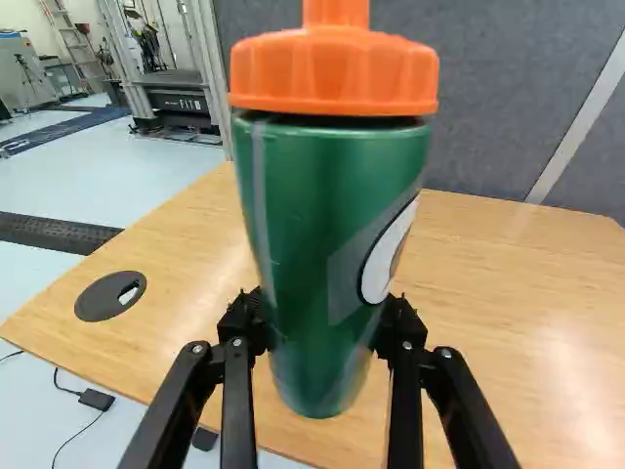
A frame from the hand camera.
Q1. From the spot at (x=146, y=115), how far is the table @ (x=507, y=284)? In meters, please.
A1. 3.458 meters

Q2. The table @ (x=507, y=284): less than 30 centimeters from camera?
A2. no

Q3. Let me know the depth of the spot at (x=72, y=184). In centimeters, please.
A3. 195.9 centimeters

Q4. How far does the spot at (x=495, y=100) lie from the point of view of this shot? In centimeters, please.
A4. 49.5 centimeters

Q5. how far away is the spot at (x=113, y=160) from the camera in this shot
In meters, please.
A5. 2.325 meters

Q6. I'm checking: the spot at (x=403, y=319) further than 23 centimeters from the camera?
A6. no

